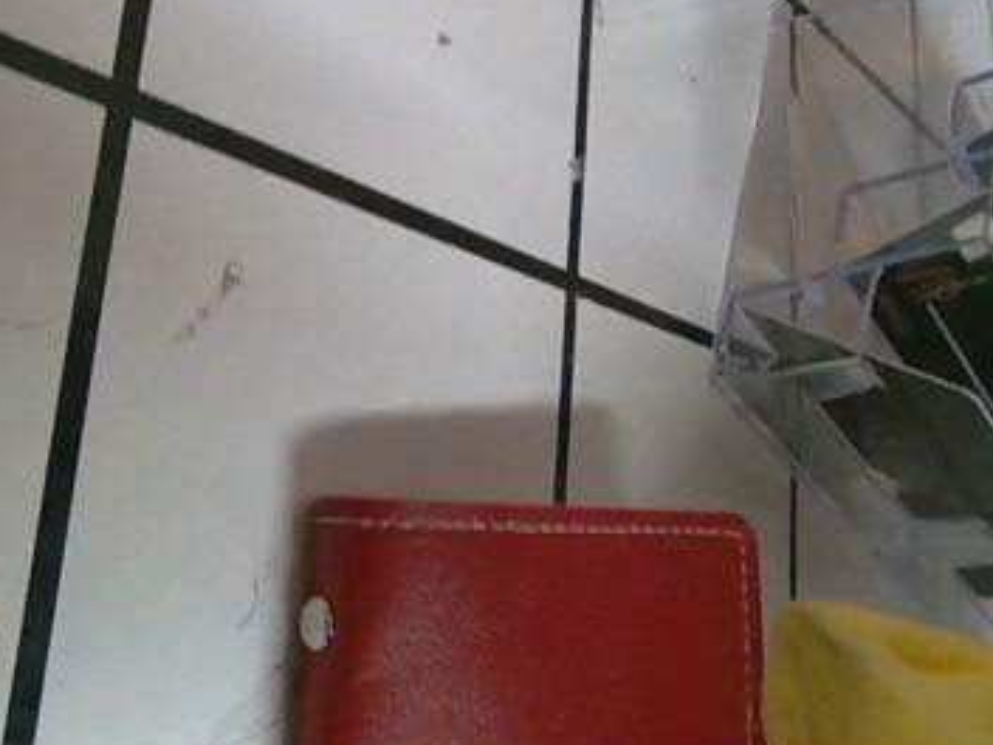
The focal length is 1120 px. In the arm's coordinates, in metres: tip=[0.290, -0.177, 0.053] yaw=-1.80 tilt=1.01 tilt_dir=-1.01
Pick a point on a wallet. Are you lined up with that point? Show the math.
Wallet: at (534, 678)
Spot straight below the gripper: (68, 605)
Error right in the picture ~ 0.060 m
Error up in the picture ~ -0.014 m
Picture right, in the arm's axes = (cos(yaw), sin(yaw)) = (cos(-1.80), sin(-1.80)) = (-0.227, -0.974)
Picture up, in the arm's axes = (-sin(yaw), cos(yaw)) = (0.974, -0.227)
Move = error right * picture right + error up * picture up = 0.060 * (-0.227, -0.974) + (-0.014) * (0.974, -0.227) = (-0.027, -0.055) m
Target = tip + move = (0.290, -0.177) + (-0.027, -0.055) = (0.263, -0.232) m
Length of the move = sqrt((-0.027)**2 + (-0.055)**2) = 0.061 m
Lined up (within 0.02 m)? 0.061 >= 0.02, so no
